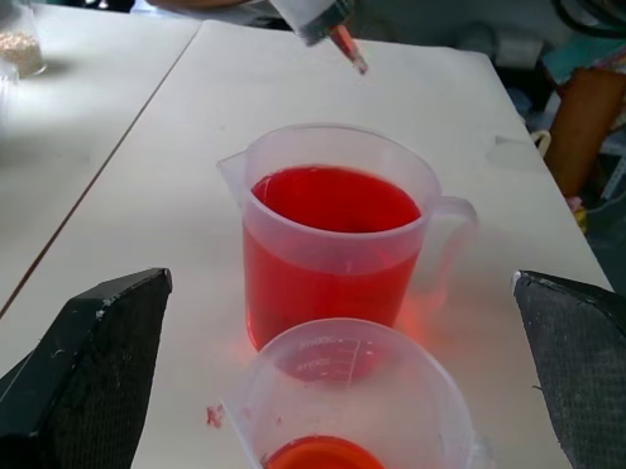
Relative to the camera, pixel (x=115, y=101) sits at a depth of 475 millimeters.
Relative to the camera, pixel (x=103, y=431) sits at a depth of 67 millimeters.
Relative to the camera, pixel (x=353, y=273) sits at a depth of 214 millimeters.
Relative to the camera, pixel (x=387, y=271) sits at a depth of 222 millimeters.
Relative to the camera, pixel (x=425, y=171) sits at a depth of 247 millimeters.
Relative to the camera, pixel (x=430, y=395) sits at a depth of 179 millimeters.
